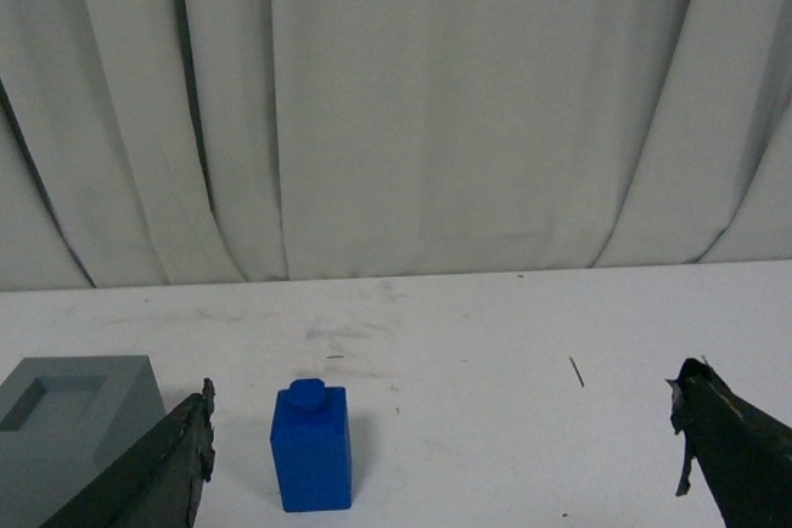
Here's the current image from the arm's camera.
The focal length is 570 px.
Operator: gripper to the block located at [63, 415] move?? left right up down fwd back
Use a full sentence.
Robot: The fingertips will meet the block located at [63, 415] after a gripper-frame move of 0.211 meters to the left, 0.197 meters down and 0.194 meters forward.
